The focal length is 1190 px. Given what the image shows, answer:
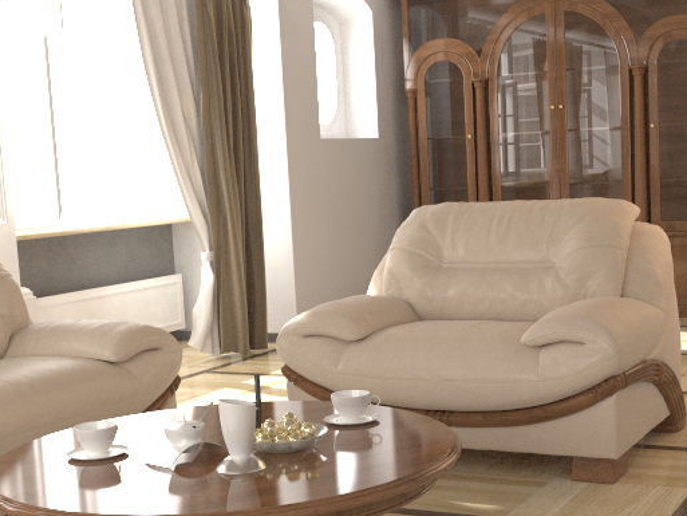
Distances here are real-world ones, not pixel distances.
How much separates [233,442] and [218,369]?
3845 millimetres

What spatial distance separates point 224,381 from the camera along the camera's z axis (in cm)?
612

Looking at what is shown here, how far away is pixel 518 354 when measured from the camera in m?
3.93

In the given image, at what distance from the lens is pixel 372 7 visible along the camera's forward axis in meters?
8.22

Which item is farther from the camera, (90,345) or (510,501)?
(90,345)

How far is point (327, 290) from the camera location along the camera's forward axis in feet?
25.1

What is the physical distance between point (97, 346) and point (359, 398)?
4.30 feet

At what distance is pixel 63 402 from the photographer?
3737 mm

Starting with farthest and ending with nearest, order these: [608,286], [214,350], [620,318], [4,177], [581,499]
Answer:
[214,350] → [4,177] → [608,286] → [620,318] → [581,499]

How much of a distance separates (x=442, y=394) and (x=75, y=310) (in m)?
3.27

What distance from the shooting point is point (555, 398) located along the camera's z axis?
12.7ft

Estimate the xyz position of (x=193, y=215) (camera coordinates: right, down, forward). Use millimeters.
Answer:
(-840, -238, 6725)

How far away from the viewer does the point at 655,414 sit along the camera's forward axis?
4208 mm

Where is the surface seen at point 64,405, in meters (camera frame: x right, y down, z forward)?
(-0.87, 0.46, 3.74)

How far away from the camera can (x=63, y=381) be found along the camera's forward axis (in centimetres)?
379

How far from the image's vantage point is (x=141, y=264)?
742 cm

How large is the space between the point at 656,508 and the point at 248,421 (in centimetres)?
147

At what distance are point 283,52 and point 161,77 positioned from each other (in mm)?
962

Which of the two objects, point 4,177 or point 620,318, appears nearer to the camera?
point 620,318

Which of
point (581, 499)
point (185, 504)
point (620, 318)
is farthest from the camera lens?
point (620, 318)

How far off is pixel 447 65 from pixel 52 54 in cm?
271

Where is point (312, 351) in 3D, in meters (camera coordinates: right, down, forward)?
(-0.11, 0.34, 4.28)

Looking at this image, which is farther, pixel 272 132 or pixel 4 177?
pixel 272 132
